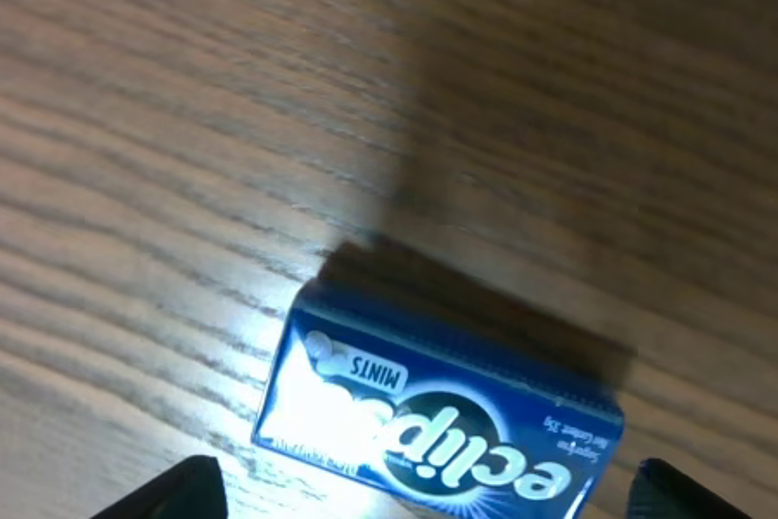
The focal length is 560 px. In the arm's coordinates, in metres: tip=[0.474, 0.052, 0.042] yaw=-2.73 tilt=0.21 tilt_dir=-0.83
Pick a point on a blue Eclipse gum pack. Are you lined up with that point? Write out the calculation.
Blue Eclipse gum pack: at (410, 407)
Spot straight below the gripper: (426, 410)
Offset right in the image ≈ -0.003 m
Offset up in the image ≈ 0.000 m
Image right, in the arm's axes = (cos(yaw), sin(yaw)) = (cos(-2.73), sin(-2.73)) = (-0.916, -0.400)
Image up, in the arm's axes = (-sin(yaw), cos(yaw)) = (0.400, -0.916)
Move = offset right * image right + offset up * image up = -0.003 * (-0.916, -0.400) + 0.000 * (0.400, -0.916) = (0.003, 0.001) m
Target = tip + move = (0.474, 0.052) + (0.003, 0.001) = (0.477, 0.053) m
Length of the move = sqrt(0.003^2 + 0.001^2) = 0.003 m
Lined up (within 0.02 m)? 0.003 < 0.02, so yes
